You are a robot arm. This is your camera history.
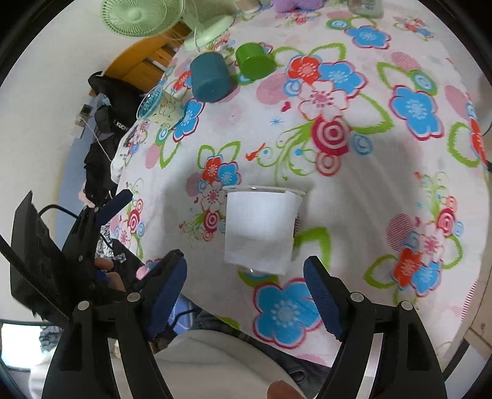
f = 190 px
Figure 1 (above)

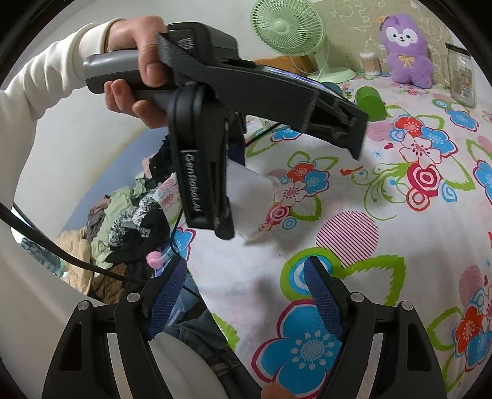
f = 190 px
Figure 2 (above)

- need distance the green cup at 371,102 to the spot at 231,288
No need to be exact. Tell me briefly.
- Around 325 mm.
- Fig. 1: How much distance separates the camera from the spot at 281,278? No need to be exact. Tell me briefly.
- About 191 mm.
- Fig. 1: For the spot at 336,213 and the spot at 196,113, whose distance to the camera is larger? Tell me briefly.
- The spot at 196,113 is further.
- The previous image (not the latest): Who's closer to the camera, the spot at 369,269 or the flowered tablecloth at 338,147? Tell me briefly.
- The spot at 369,269 is nearer.
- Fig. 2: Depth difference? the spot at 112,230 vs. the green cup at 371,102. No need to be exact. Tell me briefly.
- About 682 mm.
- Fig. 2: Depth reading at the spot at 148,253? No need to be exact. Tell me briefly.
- It's roughly 773 mm from the lens.
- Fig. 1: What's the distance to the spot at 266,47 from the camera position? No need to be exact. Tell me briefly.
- 248 mm.
